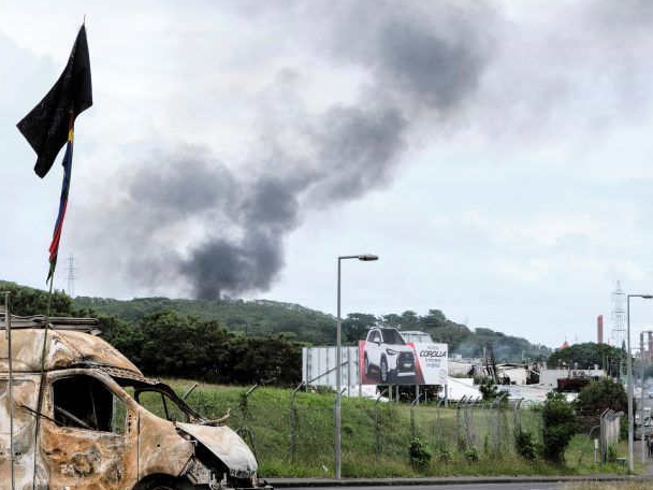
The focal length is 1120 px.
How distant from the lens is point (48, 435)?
14654mm

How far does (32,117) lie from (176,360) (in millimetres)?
54809

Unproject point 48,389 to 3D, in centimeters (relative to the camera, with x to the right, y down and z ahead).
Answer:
(-369, 192, 1480)

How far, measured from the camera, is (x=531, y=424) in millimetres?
53708

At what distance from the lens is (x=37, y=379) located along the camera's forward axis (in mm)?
14775

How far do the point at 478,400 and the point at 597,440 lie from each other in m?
15.9

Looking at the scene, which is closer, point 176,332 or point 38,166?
point 38,166

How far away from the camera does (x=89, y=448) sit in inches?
576

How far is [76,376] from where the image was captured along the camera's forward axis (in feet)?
49.7

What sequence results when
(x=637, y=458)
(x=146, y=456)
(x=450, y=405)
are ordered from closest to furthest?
1. (x=146, y=456)
2. (x=637, y=458)
3. (x=450, y=405)

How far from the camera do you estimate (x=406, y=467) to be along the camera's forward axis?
37.5m

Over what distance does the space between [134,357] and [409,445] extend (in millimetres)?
33707

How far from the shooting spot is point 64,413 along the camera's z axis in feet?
48.9

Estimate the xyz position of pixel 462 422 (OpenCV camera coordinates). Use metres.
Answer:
(6.84, 8.96, 56.83)

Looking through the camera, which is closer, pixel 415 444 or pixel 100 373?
pixel 100 373

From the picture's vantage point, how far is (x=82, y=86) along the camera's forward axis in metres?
17.4

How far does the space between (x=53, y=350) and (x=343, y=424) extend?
107 feet

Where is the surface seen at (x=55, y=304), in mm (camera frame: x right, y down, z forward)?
(-19240, 4229, 78825)

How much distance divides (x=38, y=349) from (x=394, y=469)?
23.5 m

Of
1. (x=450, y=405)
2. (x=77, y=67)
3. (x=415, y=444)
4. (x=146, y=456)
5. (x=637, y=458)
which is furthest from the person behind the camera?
(x=450, y=405)

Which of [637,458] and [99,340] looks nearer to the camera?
[99,340]

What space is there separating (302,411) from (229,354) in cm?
2896

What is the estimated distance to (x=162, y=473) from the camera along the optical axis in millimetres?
14445
